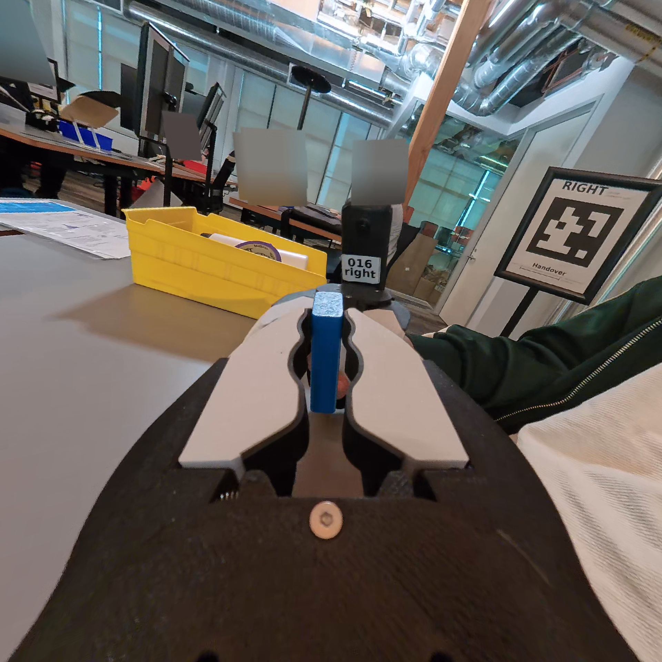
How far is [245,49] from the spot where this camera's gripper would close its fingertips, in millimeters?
6954

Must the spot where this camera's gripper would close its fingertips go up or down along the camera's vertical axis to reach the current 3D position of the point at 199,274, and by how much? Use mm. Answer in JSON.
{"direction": "up", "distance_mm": 72}

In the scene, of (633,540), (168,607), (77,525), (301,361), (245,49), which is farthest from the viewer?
(245,49)

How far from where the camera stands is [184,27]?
4768mm

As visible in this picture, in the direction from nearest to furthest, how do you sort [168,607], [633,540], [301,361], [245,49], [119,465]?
[168,607], [119,465], [301,361], [633,540], [245,49]

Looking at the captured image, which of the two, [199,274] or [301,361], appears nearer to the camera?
[301,361]

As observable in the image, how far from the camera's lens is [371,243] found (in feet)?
0.84

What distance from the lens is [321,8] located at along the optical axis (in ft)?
11.37

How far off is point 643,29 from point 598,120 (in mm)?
568

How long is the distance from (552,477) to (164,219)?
59.8cm

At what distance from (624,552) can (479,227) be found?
4.22 metres

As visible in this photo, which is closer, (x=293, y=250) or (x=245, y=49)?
(x=293, y=250)

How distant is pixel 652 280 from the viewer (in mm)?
315

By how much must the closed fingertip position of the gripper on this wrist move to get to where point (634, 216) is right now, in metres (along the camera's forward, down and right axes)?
(0.538, -0.271, 0.747)

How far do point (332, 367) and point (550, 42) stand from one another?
3.78 m

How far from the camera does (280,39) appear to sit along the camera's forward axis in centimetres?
406.7

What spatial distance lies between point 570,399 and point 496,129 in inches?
183.71

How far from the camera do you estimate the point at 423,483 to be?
0.200ft

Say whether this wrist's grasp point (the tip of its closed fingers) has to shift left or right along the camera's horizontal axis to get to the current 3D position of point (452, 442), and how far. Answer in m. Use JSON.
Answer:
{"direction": "right", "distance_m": 0.031}

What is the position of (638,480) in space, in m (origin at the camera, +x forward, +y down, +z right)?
(0.208, 0.112, 0.231)

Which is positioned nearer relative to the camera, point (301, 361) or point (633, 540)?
point (301, 361)

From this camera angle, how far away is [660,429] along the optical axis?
8.69 inches

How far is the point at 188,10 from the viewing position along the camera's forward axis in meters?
4.10

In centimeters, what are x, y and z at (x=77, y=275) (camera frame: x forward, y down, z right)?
(38.2, -7.7, -34.9)

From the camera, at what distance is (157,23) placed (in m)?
4.78

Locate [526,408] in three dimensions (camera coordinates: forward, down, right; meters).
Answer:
(0.328, 0.092, 0.231)

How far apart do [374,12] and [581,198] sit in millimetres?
4223
